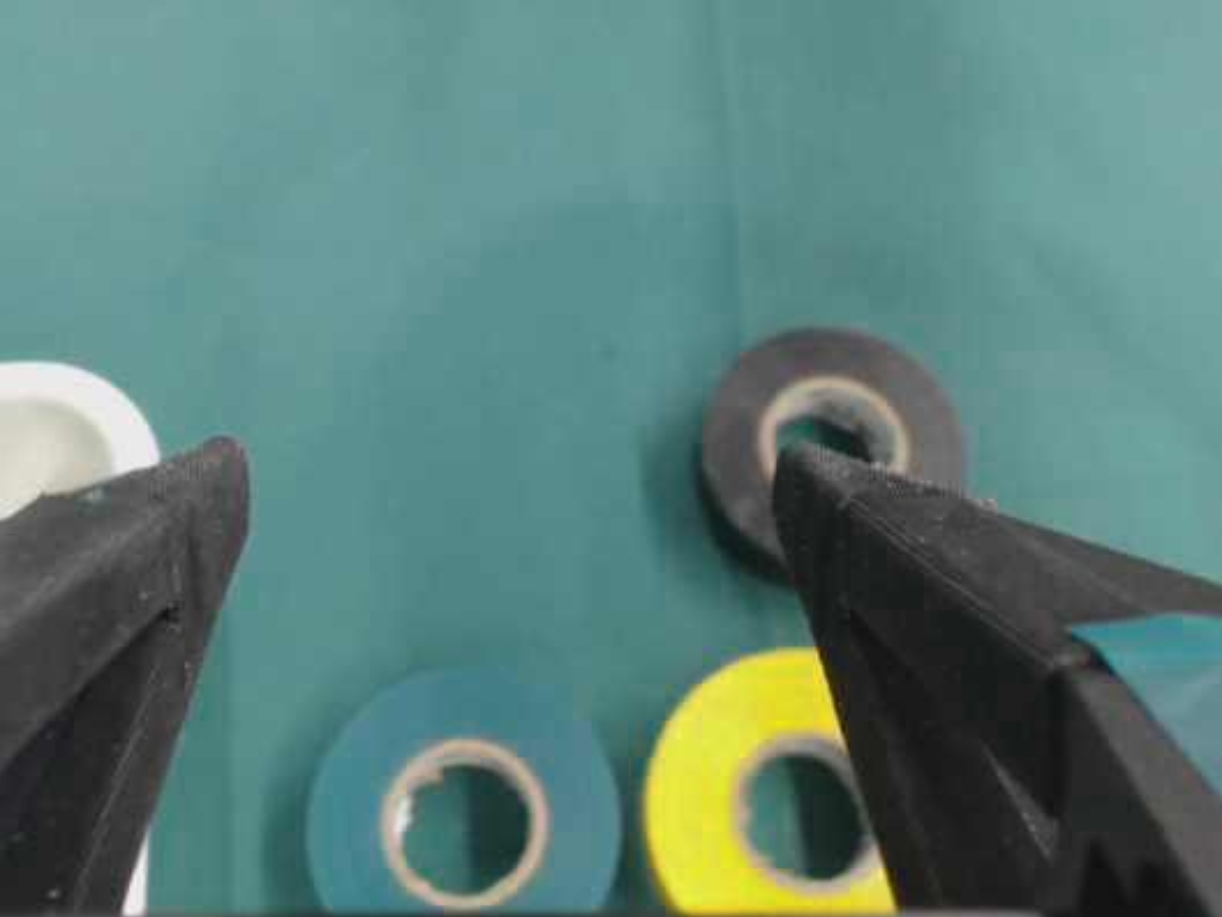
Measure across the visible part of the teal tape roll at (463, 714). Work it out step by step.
Physical size ~ 7.1 cm
Opposite edges: (313, 789), (615, 789)
Apparent size = 615 - 313 = 302 px
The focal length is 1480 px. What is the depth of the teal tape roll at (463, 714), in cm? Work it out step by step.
Distance from the camera = focal length * physical size / apparent size = 1480 * 7.1 / 302 = 34.8 cm
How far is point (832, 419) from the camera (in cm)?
40.5
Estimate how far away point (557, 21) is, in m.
0.47
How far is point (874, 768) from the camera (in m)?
0.14
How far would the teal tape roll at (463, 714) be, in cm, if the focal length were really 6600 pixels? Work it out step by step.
Distance from the camera = focal length * physical size / apparent size = 6600 * 7.1 / 302 = 155.2 cm
